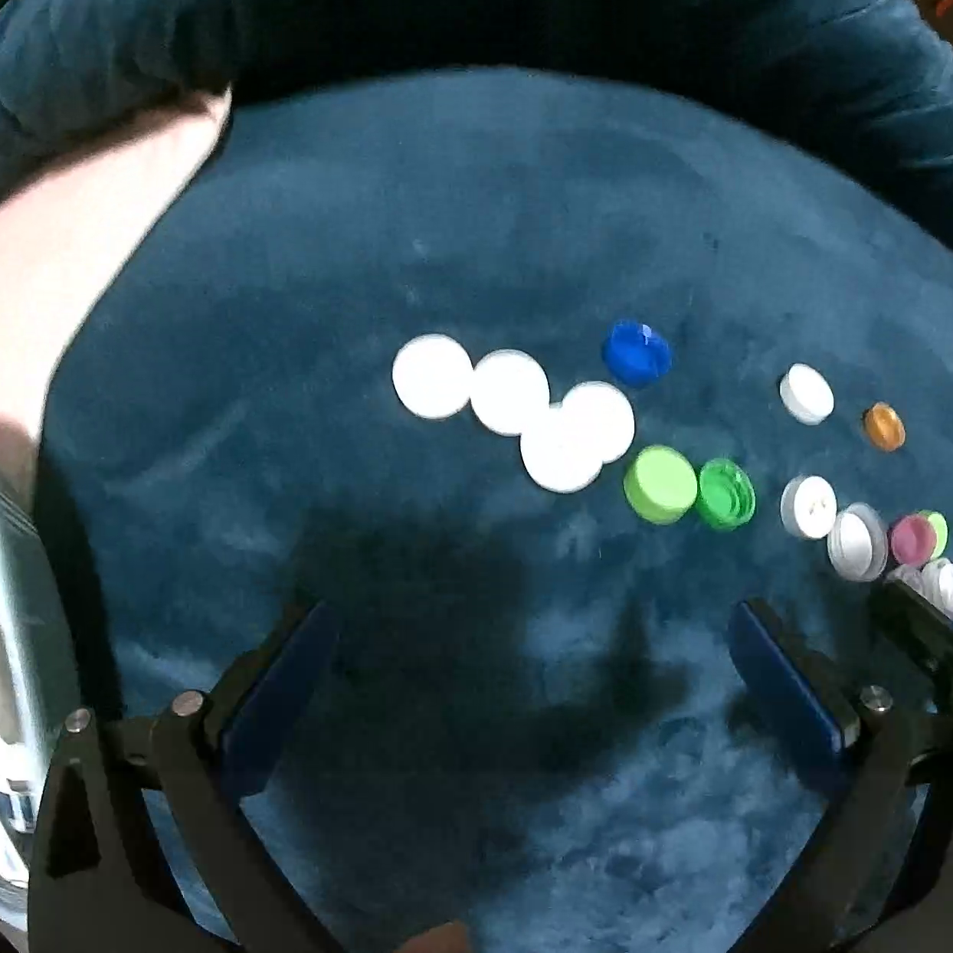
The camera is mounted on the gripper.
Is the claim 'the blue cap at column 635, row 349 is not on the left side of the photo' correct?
Yes
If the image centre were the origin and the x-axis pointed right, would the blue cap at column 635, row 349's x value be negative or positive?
Positive
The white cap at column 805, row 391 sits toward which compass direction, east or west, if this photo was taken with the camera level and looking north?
East
